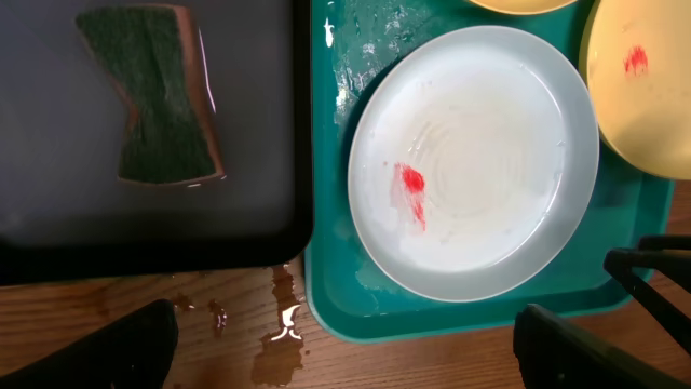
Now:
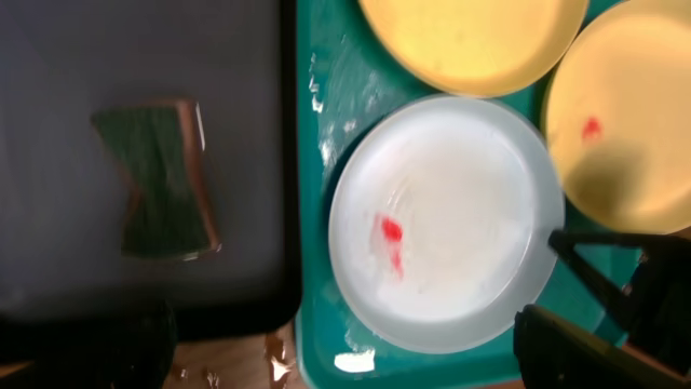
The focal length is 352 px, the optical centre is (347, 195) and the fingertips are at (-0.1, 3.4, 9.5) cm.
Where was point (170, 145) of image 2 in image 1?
[167, 54]
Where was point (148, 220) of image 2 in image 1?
[146, 139]
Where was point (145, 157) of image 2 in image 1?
[140, 66]
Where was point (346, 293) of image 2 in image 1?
[366, 244]
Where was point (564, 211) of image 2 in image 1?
[599, 154]
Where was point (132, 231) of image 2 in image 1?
[130, 151]
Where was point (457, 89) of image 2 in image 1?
[490, 2]
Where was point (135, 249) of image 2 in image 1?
[134, 171]
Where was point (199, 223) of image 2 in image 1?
[202, 145]
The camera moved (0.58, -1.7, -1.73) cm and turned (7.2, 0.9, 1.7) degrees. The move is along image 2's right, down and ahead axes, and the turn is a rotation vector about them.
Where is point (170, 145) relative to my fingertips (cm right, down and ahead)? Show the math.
Match in image 1: (167, 54)
Lens distortion: small
Without the rotation = (167, 54) rotated by (-7.2, -0.9, -1.7) degrees = (164, 107)
Shift in y = 107 − 145 = -38 px
Pixels from centre = 107 − 195 = -88 px
Depth = (focal length × move down − pixels from centre × move ahead) / shift = (352 × (-1.7) − (-88) × (-1.73)) / (-38) = (-598.4 − 152.24) / (-38) = -750.64 / (-38) = 19.8 cm
Right of the camera = (x − centre x) × depth / focal length = (170 − 347) × 19.8 / 352 = -10.0 cm
Down from the camera = (y − centre y) × depth / focal length = (145 − 195) × 19.8 / 352 = -2.8 cm
From the fingertips = (right, down, depth) − fingertips = (-10.0, -2.8, 19.8) − (-0.1, 3.4, 9.5) = (-9.9, -6.2, 10.3) cm
Between the fingers? no
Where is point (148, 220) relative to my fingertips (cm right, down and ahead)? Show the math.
Match in image 1: (146, 139)
Lens distortion: small
Without the rotation = (146, 139) rotated by (-7.2, -0.9, -1.7) degrees = (140, 189)
Shift in y = 189 − 220 = -31 px
Pixels from centre = 189 − 195 = -6 px
Depth = (focal length × move down − pixels from centre × move ahead) / shift = (352 × (-1.7) − (-6) × (-1.73)) / (-31) = (-598.4 − 10.38) / (-31) = -608.78 / (-31) = 19.6 cm
Right of the camera = (x − centre x) × depth / focal length = (148 − 347) × 19.6 / 352 = -11.1 cm
Down from the camera = (y − centre y) × depth / focal length = (220 − 195) × 19.6 / 352 = 1.4 cm
From the fingertips = (right, down, depth) − fingertips = (-11.1, 1.4, 19.6) − (-0.1, 3.4, 9.5) = (-11.0, -2.0, 10.1) cm
Between the fingers? no
